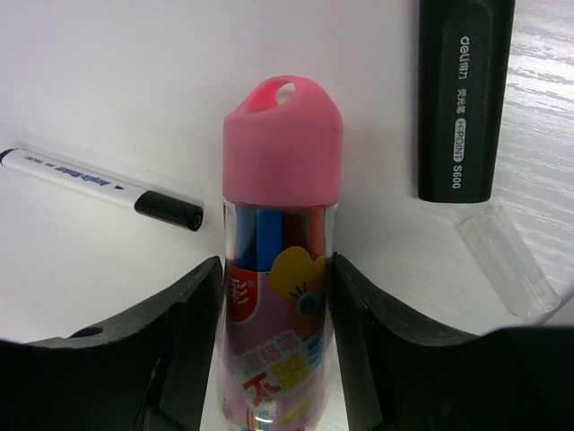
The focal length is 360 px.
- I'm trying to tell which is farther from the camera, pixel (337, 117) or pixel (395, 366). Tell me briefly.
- Pixel (337, 117).
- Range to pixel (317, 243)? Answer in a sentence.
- I'd estimate 4.9 inches.
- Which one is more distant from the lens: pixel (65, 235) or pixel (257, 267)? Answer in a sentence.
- Pixel (65, 235) sits farther back.
